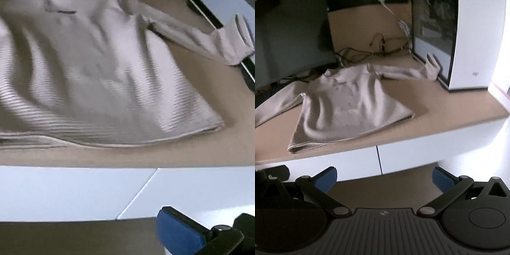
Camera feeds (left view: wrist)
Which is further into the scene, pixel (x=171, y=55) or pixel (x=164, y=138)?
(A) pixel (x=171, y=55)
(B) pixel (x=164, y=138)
(A)
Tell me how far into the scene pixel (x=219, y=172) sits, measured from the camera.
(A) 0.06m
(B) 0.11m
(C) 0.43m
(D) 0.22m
(C)
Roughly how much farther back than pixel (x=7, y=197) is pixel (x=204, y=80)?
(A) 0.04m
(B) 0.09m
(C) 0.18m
(C)
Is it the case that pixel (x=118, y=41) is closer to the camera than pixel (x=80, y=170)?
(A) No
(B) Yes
(A)
